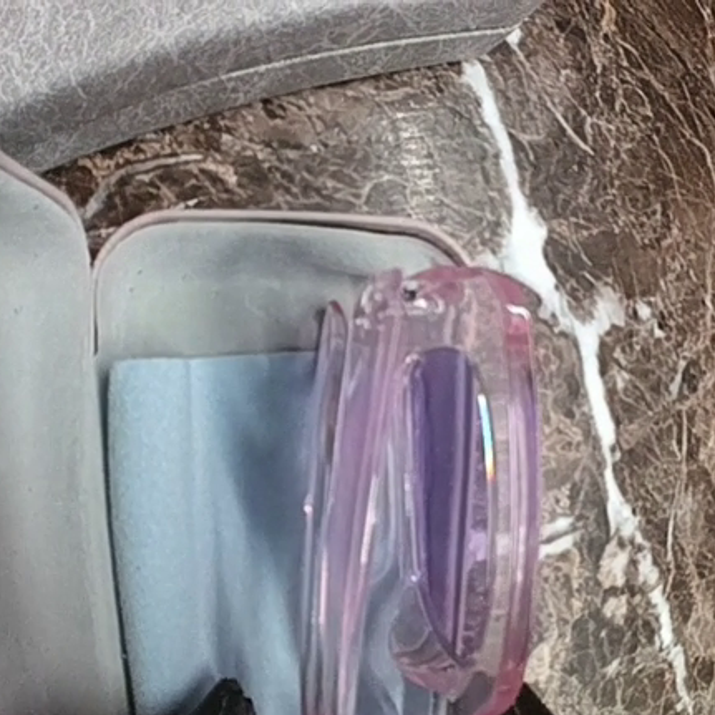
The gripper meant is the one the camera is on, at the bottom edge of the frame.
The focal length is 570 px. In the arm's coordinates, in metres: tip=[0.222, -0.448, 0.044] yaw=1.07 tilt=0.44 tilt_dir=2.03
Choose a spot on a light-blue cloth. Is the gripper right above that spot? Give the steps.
Light-blue cloth: at (206, 432)
Where the gripper would land: (337, 639)
Error right in the image ≈ -0.024 m
Error up in the image ≈ 0.048 m
Image right, in the arm's axes = (cos(yaw), sin(yaw)) = (cos(1.07), sin(1.07)) = (0.480, 0.877)
Image up, in the arm's axes = (-sin(yaw), cos(yaw)) = (-0.877, 0.480)
Move = error right * image right + error up * image up = -0.024 * (0.480, 0.877) + 0.048 * (-0.877, 0.480) = (-0.054, 0.002) m
Goal = tip + move = (0.222, -0.448) + (-0.054, 0.002) = (0.168, -0.446) m
Distance to move = sqrt((-0.054)^2 + 0.002^2) = 0.054 m
Lined up (within 0.02 m)? 0.054 >= 0.02, so no
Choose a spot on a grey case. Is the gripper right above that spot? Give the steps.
Grey case: at (58, 82)
Where the gripper would land: (337, 639)
Error right in the image ≈ -0.047 m
Error up in the image ≈ 0.102 m
Image right, in the arm's axes = (cos(yaw), sin(yaw)) = (cos(1.07), sin(1.07)) = (0.480, 0.877)
Image up, in the arm's axes = (-sin(yaw), cos(yaw)) = (-0.877, 0.480)
Move = error right * image right + error up * image up = -0.047 * (0.480, 0.877) + 0.102 * (-0.877, 0.480) = (-0.112, 0.008) m
Goal = tip + move = (0.222, -0.448) + (-0.112, 0.008) = (0.110, -0.440) m
Distance to move = sqrt((-0.112)^2 + 0.008^2) = 0.112 m
Lined up (within 0.02 m)? 0.112 >= 0.02, so no
